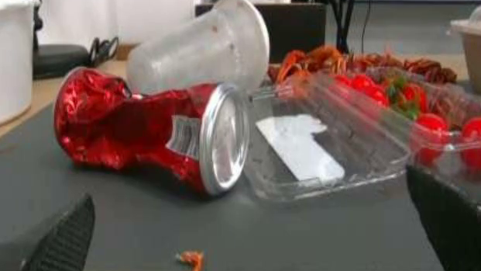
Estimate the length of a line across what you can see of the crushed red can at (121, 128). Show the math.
Physical span: about 14.1 cm
Edges: (53, 121), (248, 142)
Span in the image = sqrt((248 - 53)^2 + (142 - 121)^2) = 196 px
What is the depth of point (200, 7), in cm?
64.0
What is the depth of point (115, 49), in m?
0.728
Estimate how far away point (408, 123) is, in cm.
25.5
